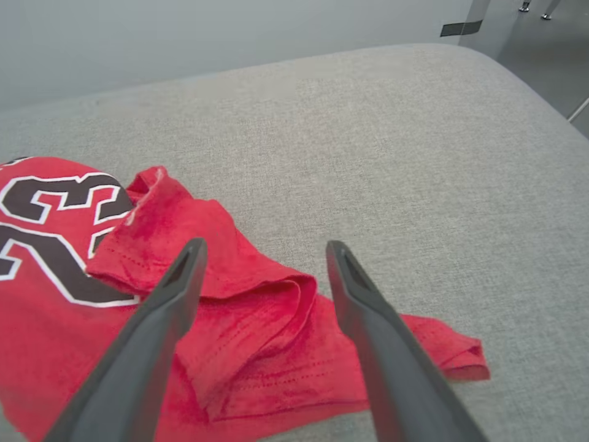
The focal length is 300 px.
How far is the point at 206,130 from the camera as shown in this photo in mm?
265

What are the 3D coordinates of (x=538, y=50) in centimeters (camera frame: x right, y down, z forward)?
(91.7, -64.3, 120.3)

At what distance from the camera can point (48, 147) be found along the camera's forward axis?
0.843 feet

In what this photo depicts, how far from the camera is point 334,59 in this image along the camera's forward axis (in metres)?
0.351

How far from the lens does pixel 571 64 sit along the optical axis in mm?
1136

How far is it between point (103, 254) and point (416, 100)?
285mm

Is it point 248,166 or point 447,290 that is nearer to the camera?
point 447,290

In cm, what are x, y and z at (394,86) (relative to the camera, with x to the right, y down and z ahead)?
(9.7, -13.1, 30.5)

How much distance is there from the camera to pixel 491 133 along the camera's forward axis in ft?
0.864

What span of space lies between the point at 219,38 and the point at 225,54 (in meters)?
0.028

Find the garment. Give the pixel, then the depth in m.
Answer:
[243,307], 0.140 m

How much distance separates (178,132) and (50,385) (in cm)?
21.5

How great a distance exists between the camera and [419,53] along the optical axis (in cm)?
35.4

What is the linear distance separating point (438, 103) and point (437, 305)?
19.6 cm

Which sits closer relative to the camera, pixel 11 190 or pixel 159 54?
pixel 11 190

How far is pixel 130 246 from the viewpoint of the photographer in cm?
14.3

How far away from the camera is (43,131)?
0.279 m

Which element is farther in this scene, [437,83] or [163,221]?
[437,83]
